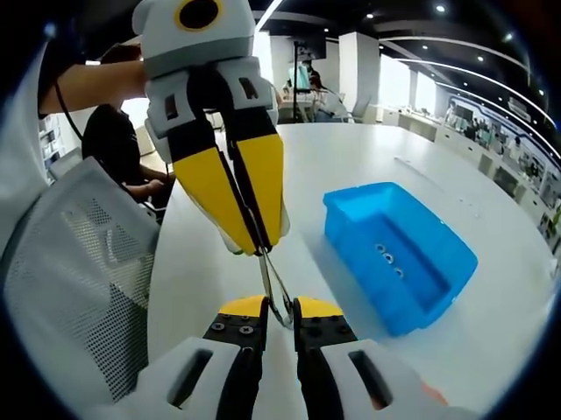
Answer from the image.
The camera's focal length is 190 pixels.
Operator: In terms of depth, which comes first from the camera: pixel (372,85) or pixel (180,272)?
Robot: pixel (180,272)
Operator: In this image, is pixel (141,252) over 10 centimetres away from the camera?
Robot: yes
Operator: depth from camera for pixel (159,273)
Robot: roughly 17.7 centimetres
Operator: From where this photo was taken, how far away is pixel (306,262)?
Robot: roughly 19.5 centimetres
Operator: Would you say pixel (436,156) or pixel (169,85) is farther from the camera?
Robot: pixel (436,156)
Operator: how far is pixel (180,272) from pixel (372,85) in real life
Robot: roughly 469.2 centimetres
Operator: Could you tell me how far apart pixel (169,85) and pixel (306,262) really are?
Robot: roughly 20.1 centimetres
